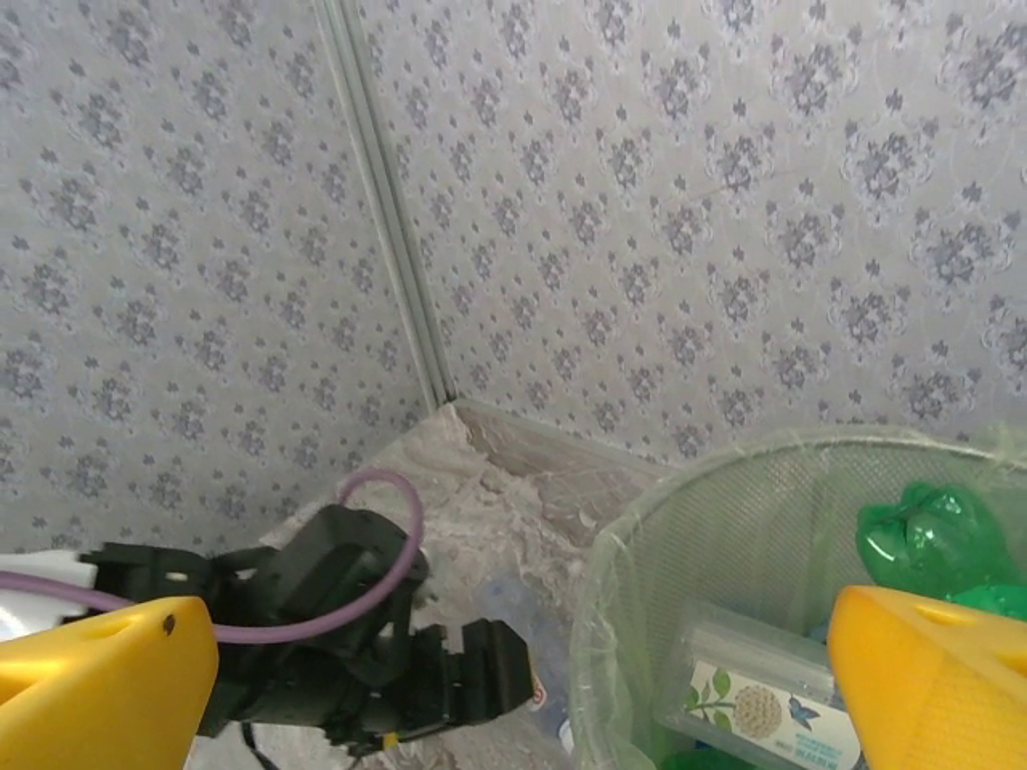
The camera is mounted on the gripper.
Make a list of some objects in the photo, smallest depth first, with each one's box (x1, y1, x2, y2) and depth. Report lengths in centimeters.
green plastic bottle: [857, 481, 1022, 600]; 28.2 cm
clear plastic container: [655, 602, 863, 770]; 29.5 cm
mesh trash bin: [571, 427, 1027, 770]; 35.0 cm

